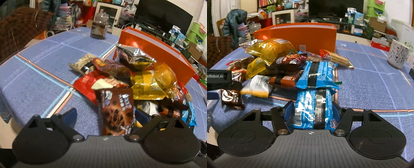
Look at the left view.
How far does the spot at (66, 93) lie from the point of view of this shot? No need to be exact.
18 centimeters

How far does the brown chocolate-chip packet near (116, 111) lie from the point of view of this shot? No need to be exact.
14 centimeters

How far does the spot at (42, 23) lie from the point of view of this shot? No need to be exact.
74 centimeters

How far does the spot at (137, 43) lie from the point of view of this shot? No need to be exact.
25 centimeters

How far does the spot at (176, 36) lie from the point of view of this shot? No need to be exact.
111 centimeters

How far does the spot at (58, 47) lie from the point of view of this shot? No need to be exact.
30 centimeters

